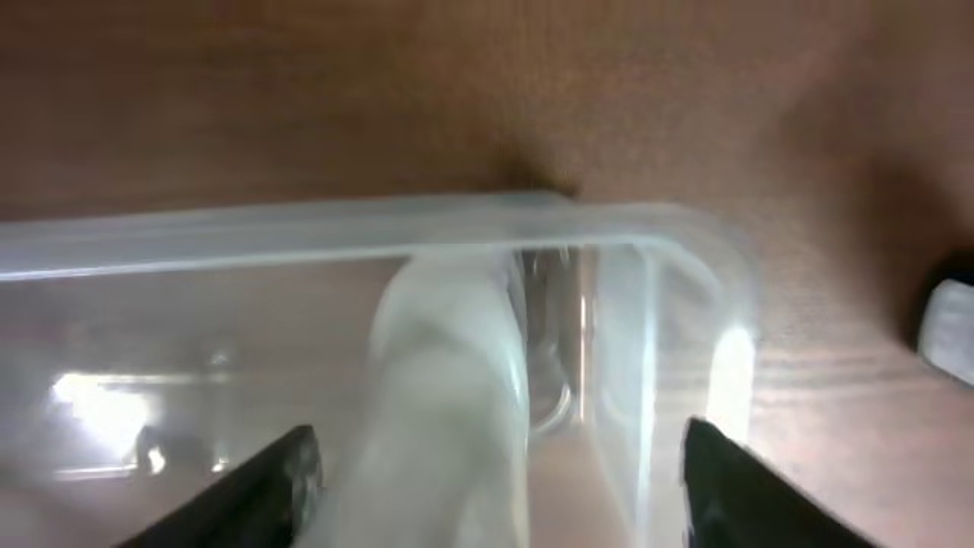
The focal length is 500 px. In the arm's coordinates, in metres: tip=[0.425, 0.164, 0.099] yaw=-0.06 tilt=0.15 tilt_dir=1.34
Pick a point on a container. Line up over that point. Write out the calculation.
Container: pixel (187, 318)
Where the gripper would land: (476, 286)
Gap right in the image: about -0.115 m
Gap up in the image: about -0.014 m
Image right, in the arm's axes = (cos(yaw), sin(yaw)) = (cos(-0.06), sin(-0.06)) = (0.998, -0.060)
Image up, in the arm's axes = (-sin(yaw), cos(yaw)) = (0.060, 0.998)
Move = gap right * image right + gap up * image up = -0.115 * (0.998, -0.060) + (-0.014) * (0.060, 0.998) = (-0.116, -0.007) m
Goal = tip + move = (0.425, 0.164) + (-0.116, -0.007) = (0.309, 0.157) m
Length of the move = sqrt((-0.116)^2 + (-0.007)^2) = 0.116 m
Already lined up (within 0.02 m)? 0.116 >= 0.02, so no
